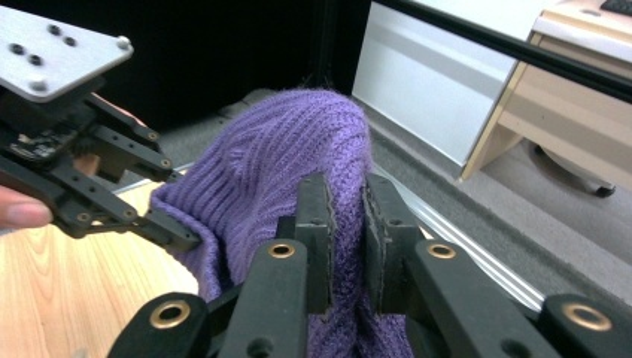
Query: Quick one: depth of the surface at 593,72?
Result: 74.0 centimetres
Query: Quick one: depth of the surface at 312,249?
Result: 7.7 centimetres
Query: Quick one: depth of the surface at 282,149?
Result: 13.7 centimetres
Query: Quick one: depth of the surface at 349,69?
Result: 141.5 centimetres
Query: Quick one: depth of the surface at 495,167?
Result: 155.6 centimetres
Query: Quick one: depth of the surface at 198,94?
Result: 153.4 centimetres
